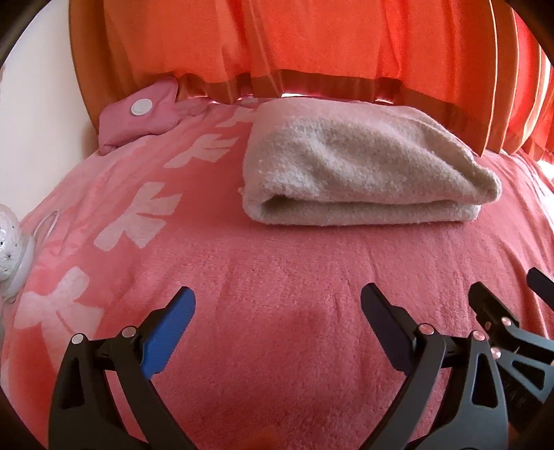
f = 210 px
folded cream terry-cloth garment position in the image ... (359, 166)
